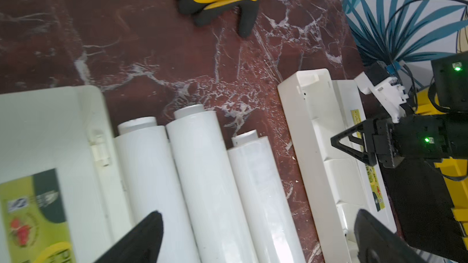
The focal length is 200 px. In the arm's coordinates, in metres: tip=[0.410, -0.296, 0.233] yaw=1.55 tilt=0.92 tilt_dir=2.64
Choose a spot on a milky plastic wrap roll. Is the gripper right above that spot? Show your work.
Milky plastic wrap roll: at (221, 228)
Going straight down, the gripper lands at: (183, 193)
Error right in the image ≈ 0.044 m
Error up in the image ≈ -0.037 m
Image right, in the arm's axes = (cos(yaw), sin(yaw)) = (cos(1.55), sin(1.55)) = (0.021, 1.000)
Image up, in the arm's axes = (-sin(yaw), cos(yaw)) = (-1.000, 0.021)
Move = error right × image right + error up × image up = 0.044 × (0.021, 1.000) + (-0.037) × (-1.000, 0.021) = (0.038, 0.043) m
New position = tip + move = (0.410, -0.296) + (0.038, 0.043) = (0.448, -0.253) m
Length of the move = √(0.038² + 0.043²) = 0.057 m
Lined up (within 0.02 m)? 0.057 ≥ 0.02, so no
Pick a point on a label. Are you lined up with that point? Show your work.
Label: at (31, 204)
Going straight down, the gripper lands at: (183, 193)
Error right in the image ≈ -0.116 m
Error up in the image ≈ 0.001 m
Image right, in the arm's axes = (cos(yaw), sin(yaw)) = (cos(1.55), sin(1.55)) = (0.021, 1.000)
Image up, in the arm's axes = (-sin(yaw), cos(yaw)) = (-1.000, 0.021)
Move = error right × image right + error up × image up = -0.116 × (0.021, 1.000) + 0.001 × (-1.000, 0.021) = (-0.003, -0.116) m
New position = tip + move = (0.410, -0.296) + (-0.003, -0.116) = (0.407, -0.412) m
Length of the move = √((-0.003)² + (-0.116)²) = 0.116 m
Lined up (within 0.02 m)? 0.116 ≥ 0.02, so no
